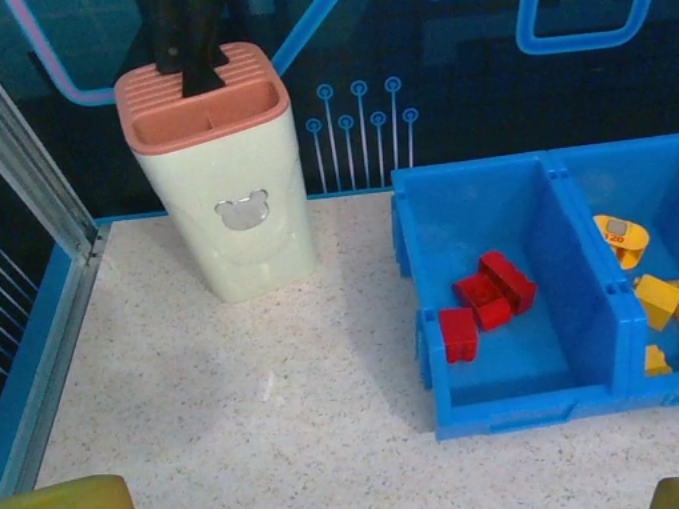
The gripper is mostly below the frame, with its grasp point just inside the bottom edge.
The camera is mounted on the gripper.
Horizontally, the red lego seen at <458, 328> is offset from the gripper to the right.
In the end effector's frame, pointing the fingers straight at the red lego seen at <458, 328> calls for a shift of 0.064 m right and 0.155 m down.
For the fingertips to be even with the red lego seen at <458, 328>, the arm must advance 0.354 m.
